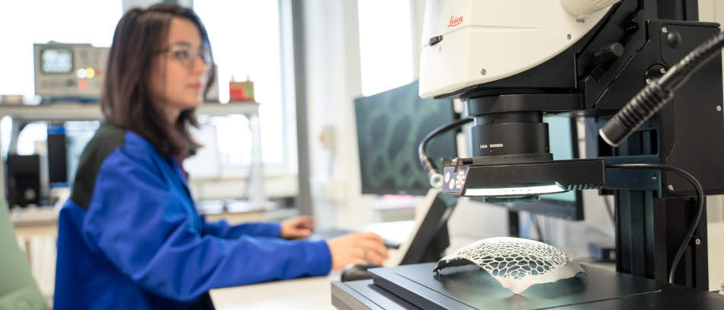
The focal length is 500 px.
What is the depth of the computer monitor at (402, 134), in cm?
131.5
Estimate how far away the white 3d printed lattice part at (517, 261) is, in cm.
52.5
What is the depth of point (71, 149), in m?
2.566
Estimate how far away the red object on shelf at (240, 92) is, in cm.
272.9
